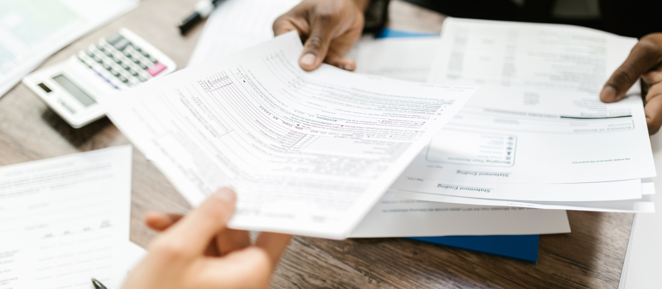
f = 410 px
lens-to-spot at pixel [186, 138] distance: 265mm
d(the spot at pixel [186, 138], the calculator display screen located at [74, 91]): 233mm
the stack of paper located at [533, 123] depth estimate: 354mm
the calculator keypad located at [120, 61] camera depth: 444mm
the spot at pixel [388, 29] depth from viewpoint: 491mm
the spot at pixel [34, 230]/the calculator display screen located at [74, 91] farther from lens: the calculator display screen located at [74, 91]
straight-line distance the white calculator located at [97, 76] to the calculator keypad located at [120, 61]: 29mm
